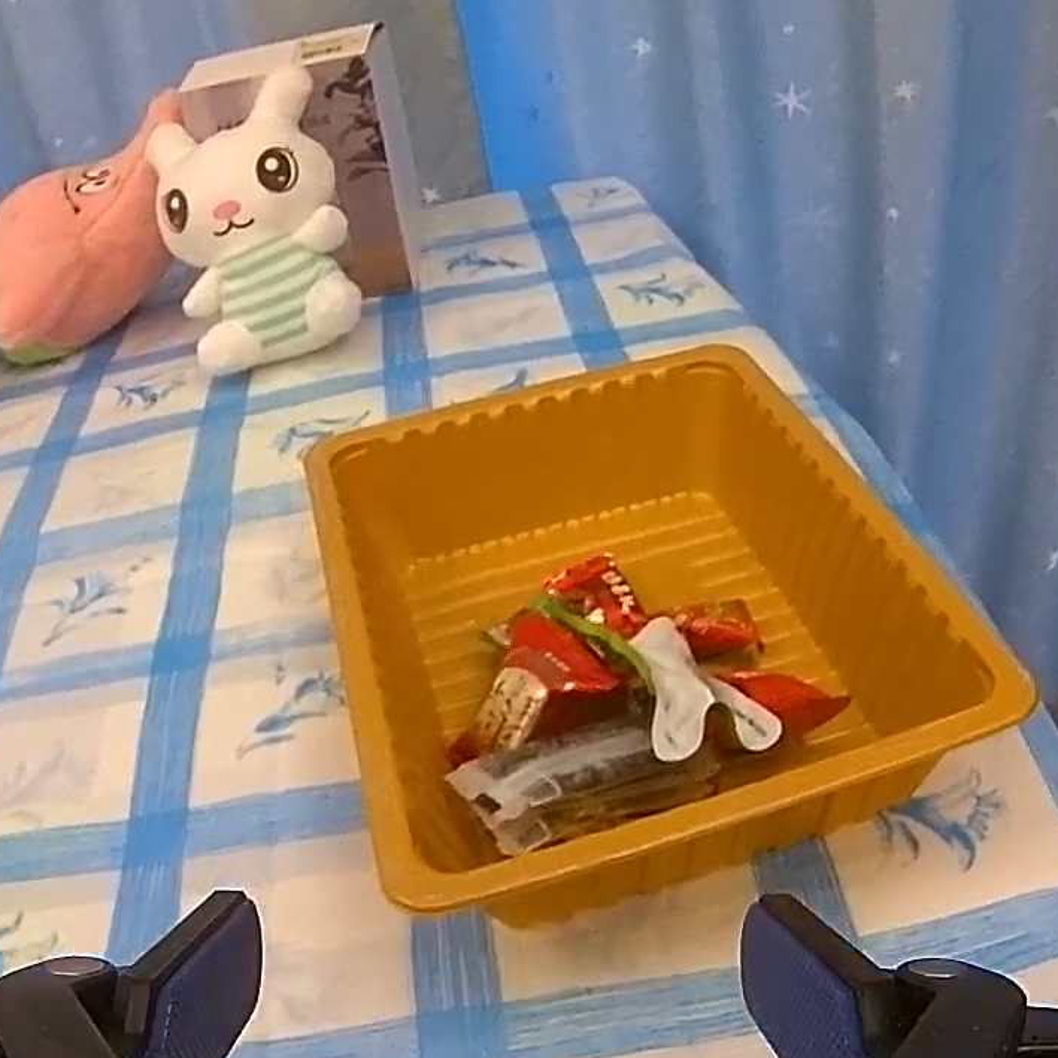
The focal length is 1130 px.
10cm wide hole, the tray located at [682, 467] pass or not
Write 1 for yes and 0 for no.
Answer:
0
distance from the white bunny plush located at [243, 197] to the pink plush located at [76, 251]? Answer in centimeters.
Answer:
16.4
